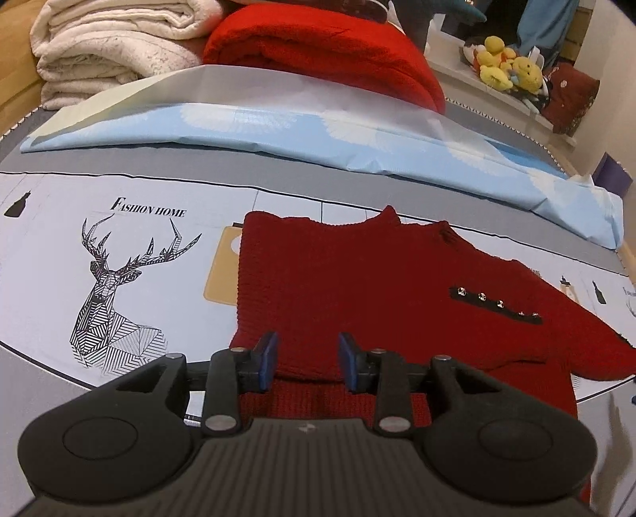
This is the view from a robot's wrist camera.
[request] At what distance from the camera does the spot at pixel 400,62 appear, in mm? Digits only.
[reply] 489
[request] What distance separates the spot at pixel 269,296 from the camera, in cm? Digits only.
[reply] 31.2
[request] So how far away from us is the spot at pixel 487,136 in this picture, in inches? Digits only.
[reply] 31.8
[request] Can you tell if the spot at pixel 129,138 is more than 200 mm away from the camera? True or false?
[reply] true
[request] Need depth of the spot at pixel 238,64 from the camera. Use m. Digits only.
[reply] 0.509
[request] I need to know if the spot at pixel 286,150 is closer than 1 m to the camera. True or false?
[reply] true
